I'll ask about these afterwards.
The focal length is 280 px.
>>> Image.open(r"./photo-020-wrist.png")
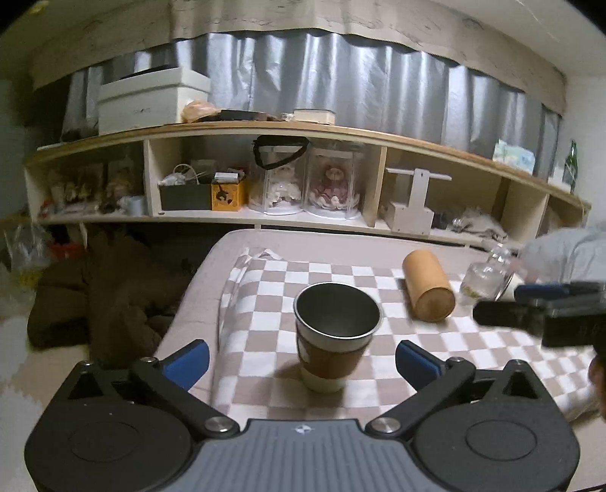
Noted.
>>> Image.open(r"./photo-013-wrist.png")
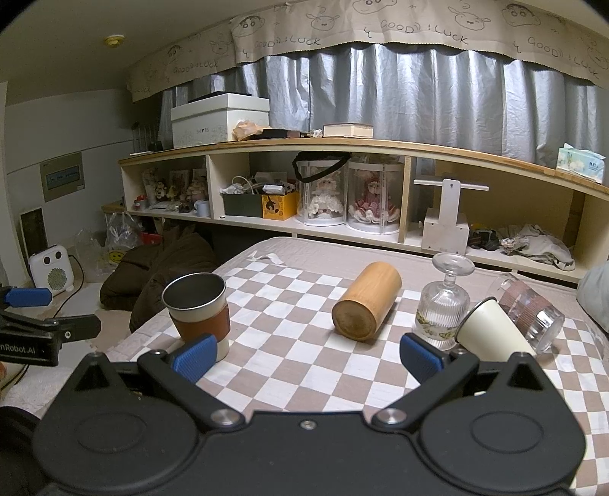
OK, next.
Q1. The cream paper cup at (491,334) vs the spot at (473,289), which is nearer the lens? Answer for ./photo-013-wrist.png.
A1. cream paper cup at (491,334)

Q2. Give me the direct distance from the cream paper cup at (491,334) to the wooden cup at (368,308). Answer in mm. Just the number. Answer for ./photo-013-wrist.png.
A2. 166

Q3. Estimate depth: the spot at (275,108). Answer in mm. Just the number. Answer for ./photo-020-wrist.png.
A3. 939

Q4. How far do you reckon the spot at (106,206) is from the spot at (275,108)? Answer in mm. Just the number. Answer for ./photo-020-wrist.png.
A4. 733

